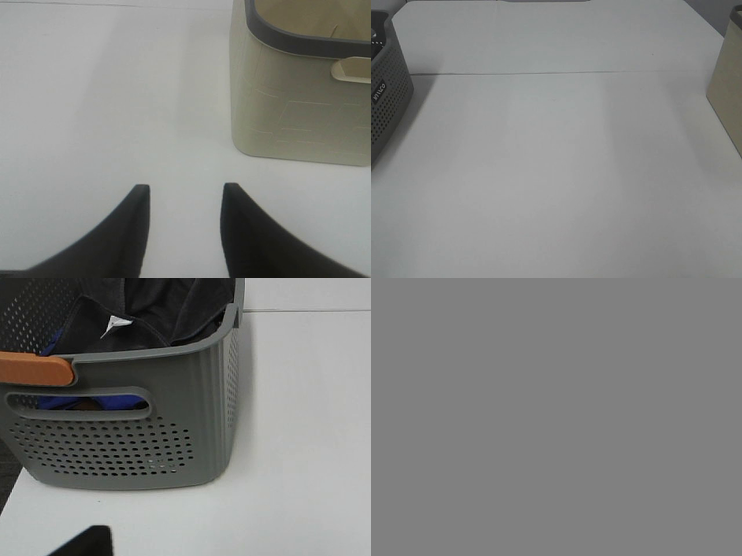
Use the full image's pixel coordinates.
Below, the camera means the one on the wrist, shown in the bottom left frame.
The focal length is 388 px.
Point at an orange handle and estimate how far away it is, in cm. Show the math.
Location: (32, 368)
Opposite edges: (32, 385), (34, 354)
Size in pixels = √((34 − 32)² + (385 − 354)²) = 31 px
Real size ≈ 2.5 cm
Depth = focal length × real size / size in pixels = 388 × 2.5 / 31 = 31.3 cm
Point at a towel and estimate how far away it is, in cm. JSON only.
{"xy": [162, 310], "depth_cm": 55.1}
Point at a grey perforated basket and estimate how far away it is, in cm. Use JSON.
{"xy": [128, 446], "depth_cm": 37.7}
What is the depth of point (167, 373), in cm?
31.1
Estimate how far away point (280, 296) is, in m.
0.74
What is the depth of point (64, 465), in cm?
40.4
